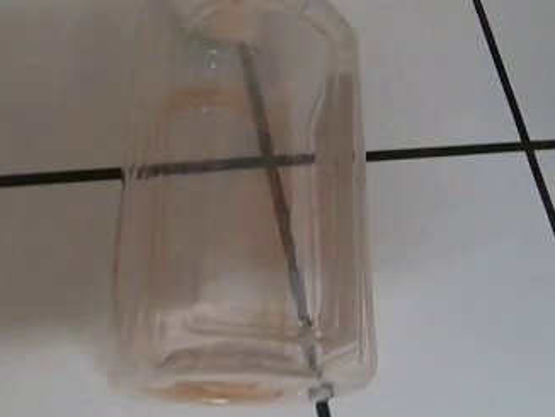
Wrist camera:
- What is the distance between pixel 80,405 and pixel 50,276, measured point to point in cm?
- 3.6 centimetres
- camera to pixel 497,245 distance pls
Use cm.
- 23.1 centimetres
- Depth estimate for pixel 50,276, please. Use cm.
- 18.2 centimetres
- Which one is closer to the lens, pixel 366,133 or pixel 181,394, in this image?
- Pixel 181,394
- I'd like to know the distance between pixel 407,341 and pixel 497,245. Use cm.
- 5.0 centimetres
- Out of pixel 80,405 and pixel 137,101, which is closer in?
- Pixel 80,405
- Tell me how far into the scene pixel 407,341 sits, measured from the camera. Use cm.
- 20.8 centimetres
